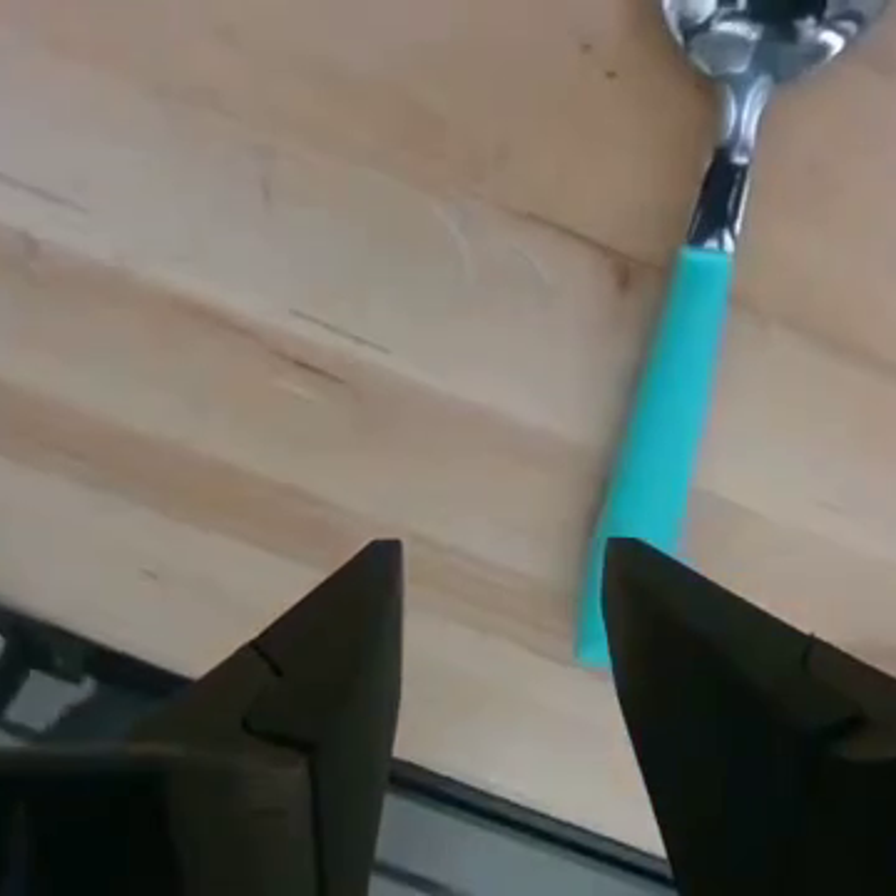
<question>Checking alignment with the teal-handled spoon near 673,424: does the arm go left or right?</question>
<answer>Right</answer>
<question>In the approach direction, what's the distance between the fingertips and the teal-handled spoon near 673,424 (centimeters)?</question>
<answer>7.0 cm</answer>
